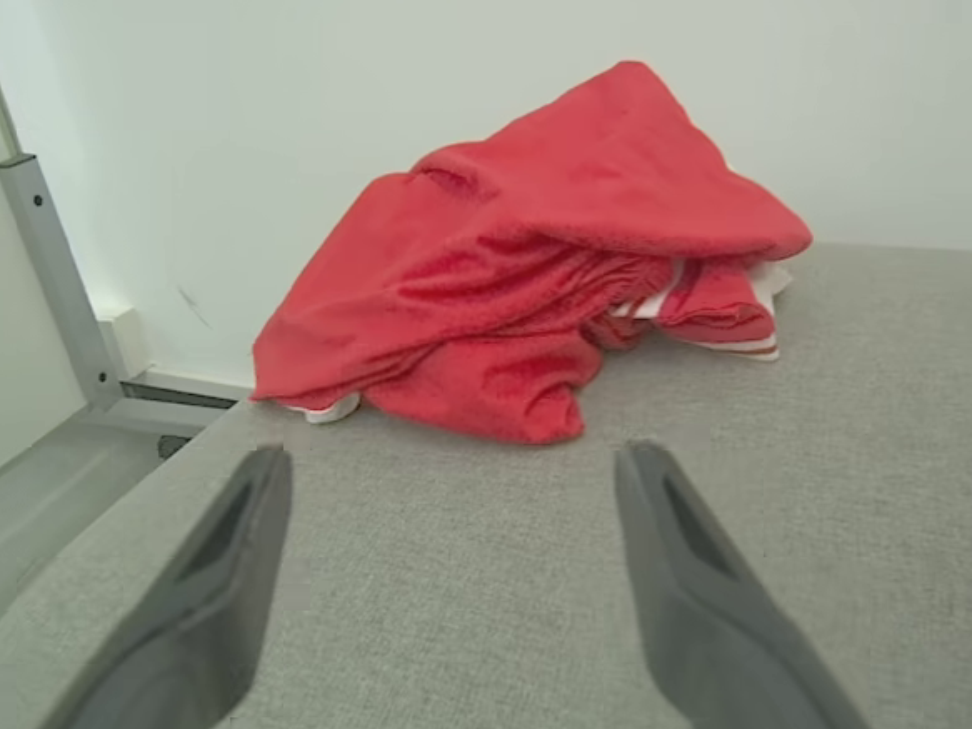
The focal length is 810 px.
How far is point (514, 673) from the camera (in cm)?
25.6
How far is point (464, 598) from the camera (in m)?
0.282
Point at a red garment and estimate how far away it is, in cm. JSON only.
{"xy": [469, 274], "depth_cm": 32.4}
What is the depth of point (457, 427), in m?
0.337
